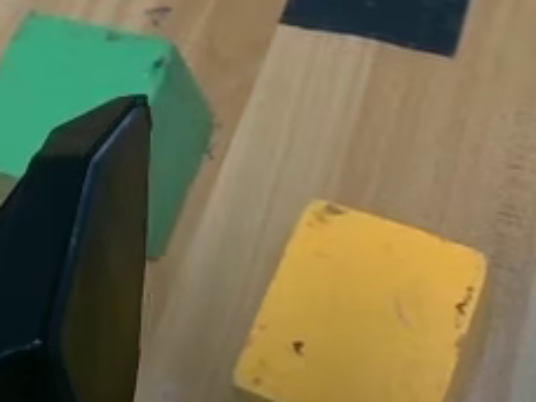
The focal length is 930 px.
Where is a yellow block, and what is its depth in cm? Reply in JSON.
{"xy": [363, 320], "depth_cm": 17.7}
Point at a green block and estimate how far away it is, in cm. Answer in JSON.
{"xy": [59, 69], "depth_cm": 21.7}
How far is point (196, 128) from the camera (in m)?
0.237
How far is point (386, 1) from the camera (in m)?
0.260
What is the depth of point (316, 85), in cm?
25.1
